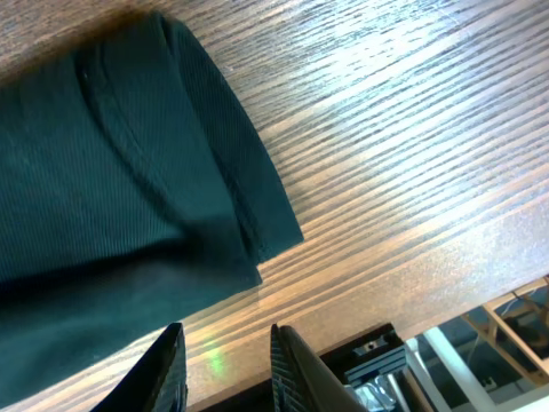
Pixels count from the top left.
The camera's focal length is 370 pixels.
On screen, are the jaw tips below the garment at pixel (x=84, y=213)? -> Yes.
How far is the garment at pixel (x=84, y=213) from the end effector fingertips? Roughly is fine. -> The garment at pixel (x=84, y=213) is 6 cm away.
